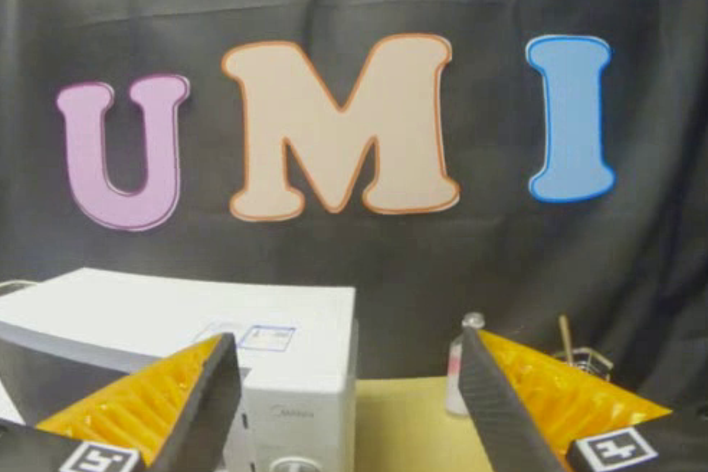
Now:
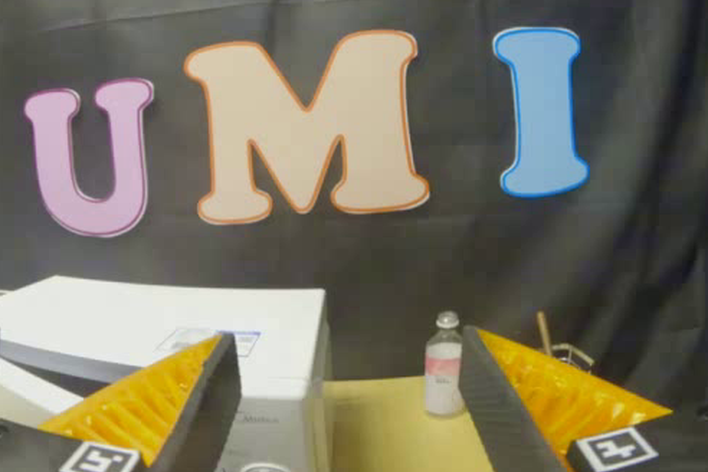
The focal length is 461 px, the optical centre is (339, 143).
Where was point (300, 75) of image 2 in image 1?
[335, 76]
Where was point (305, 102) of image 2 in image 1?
[340, 103]
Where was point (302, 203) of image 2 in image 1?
[334, 202]
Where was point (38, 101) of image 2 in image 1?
[70, 94]
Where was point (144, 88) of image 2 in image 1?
[180, 84]
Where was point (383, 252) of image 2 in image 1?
[413, 252]
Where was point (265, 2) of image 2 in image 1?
[302, 2]
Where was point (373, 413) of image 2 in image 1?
[395, 411]
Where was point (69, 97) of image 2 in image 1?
[103, 91]
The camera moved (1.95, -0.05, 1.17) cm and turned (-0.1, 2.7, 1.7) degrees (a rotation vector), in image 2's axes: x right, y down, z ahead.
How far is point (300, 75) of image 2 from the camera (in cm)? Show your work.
In image 1: (335, 76)
Lens distortion: too large to triangulate
Estimated depth: about 73.5 cm
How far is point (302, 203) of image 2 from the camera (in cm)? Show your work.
In image 1: (334, 202)
Lens distortion: too large to triangulate
Estimated depth: about 71.9 cm
